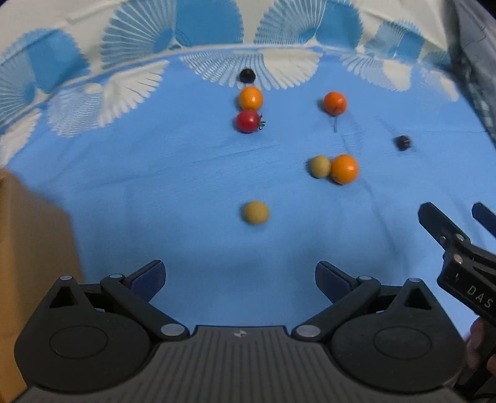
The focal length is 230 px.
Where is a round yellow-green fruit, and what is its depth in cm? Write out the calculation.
Position in the image: (255, 211)
Edge pixels: (243, 212), (269, 212)
Span in pixels = 269 - 243 = 26 px
Real span ≈ 2.8 cm
Depth = focal length · real span / span in pixels = 230 · 2.8 / 26 = 24.8 cm
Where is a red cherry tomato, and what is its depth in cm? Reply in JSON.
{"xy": [248, 119], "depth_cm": 28.5}
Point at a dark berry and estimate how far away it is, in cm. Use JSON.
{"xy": [247, 76], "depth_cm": 32.9}
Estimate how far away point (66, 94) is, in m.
0.311
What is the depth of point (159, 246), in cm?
23.9
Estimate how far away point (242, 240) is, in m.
0.247
